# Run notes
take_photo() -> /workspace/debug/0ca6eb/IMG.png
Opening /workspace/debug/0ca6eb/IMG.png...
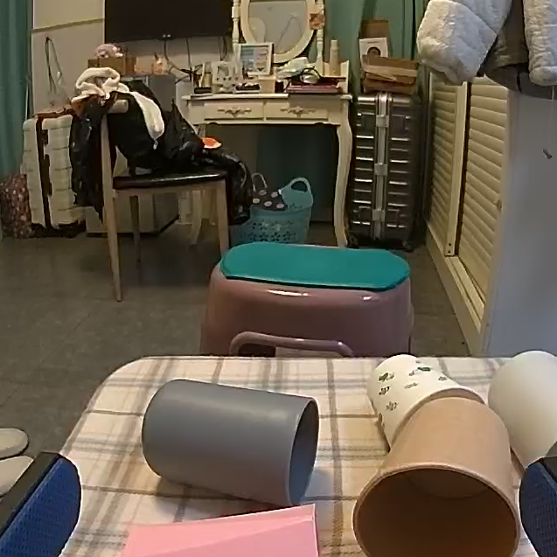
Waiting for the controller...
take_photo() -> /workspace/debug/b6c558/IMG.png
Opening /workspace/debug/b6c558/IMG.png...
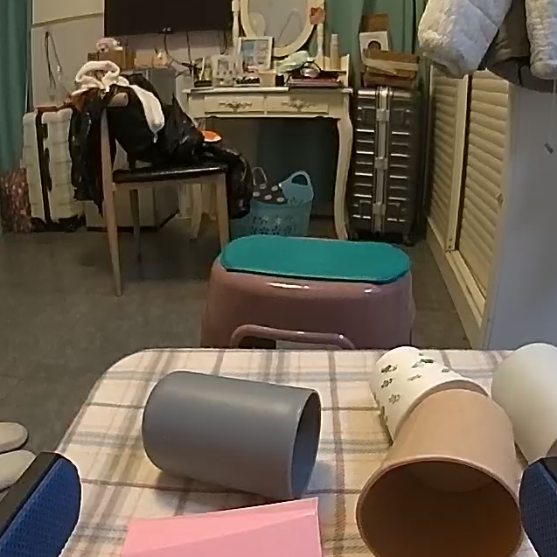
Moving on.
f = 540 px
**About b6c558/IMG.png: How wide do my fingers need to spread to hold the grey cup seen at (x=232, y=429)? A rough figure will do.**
~7 cm

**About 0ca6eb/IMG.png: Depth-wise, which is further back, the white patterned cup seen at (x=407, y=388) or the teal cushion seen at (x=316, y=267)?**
the teal cushion

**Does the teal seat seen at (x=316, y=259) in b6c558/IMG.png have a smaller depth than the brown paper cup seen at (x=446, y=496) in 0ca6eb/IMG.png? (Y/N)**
N

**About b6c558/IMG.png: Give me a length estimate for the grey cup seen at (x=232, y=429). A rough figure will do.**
~12 cm

